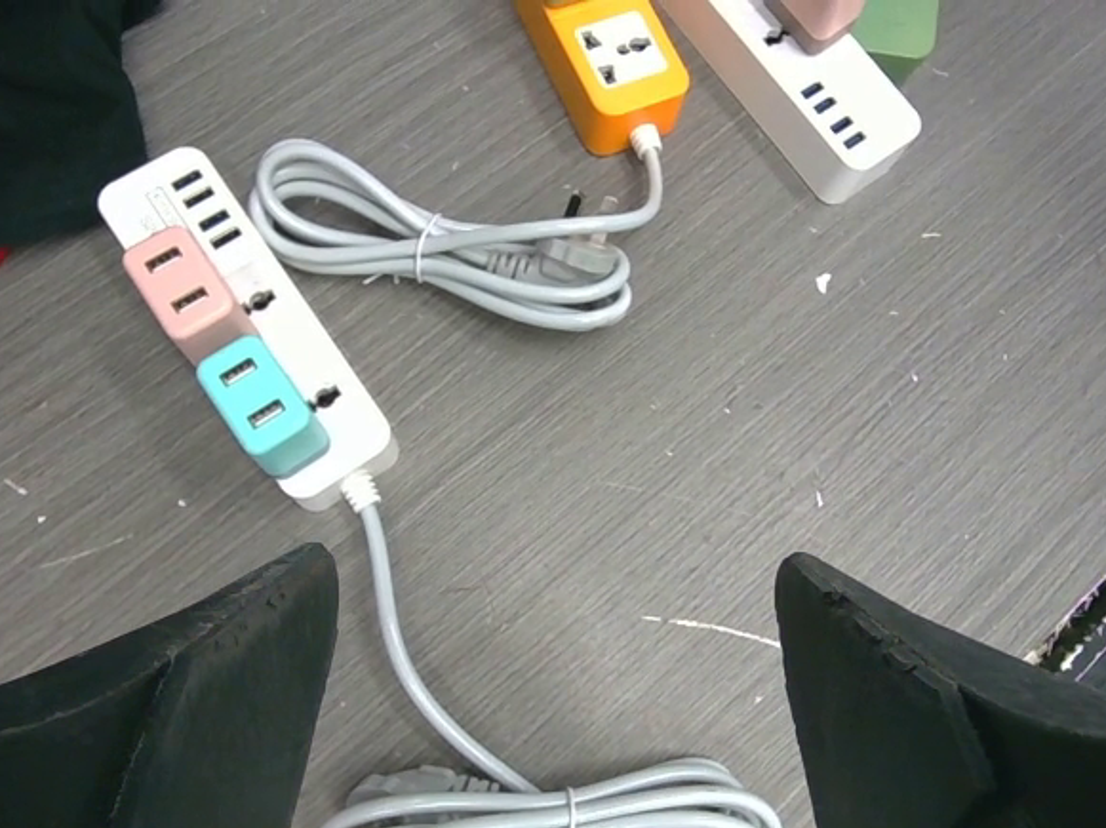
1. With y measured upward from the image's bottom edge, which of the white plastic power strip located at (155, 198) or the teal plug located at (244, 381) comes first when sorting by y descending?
the white plastic power strip
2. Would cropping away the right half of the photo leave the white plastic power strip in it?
yes
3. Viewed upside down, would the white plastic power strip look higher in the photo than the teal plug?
no
